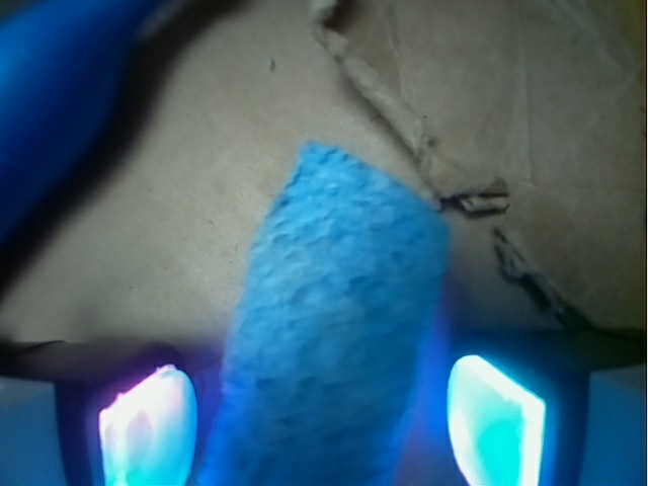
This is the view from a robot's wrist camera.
the spot at pixel (115, 213) depth value (mm):
77
the spot at pixel (521, 123) camera depth (mm):
65
camera range to the spot at pixel (600, 43) (mm):
64
